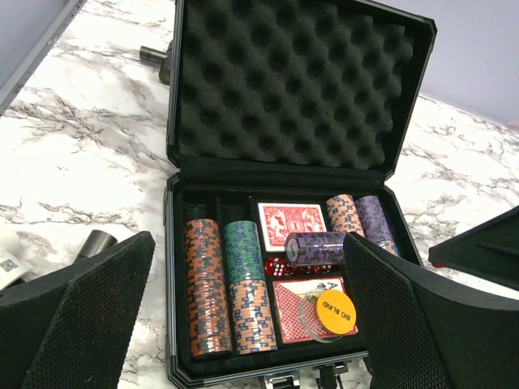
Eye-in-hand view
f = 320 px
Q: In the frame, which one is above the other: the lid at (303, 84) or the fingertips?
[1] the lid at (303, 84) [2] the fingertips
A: [1] the lid at (303, 84)
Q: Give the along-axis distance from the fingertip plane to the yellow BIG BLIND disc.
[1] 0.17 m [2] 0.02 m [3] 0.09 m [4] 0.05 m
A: [4] 0.05 m
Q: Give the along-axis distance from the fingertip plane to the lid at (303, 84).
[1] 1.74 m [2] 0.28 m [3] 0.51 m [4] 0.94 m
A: [2] 0.28 m
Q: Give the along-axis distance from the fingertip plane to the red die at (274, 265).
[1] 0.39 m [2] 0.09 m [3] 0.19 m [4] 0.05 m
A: [2] 0.09 m
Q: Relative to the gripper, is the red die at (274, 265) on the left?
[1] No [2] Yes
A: [1] No
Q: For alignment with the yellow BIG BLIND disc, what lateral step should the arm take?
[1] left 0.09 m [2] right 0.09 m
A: [2] right 0.09 m
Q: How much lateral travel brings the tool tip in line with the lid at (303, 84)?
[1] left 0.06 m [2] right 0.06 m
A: [2] right 0.06 m
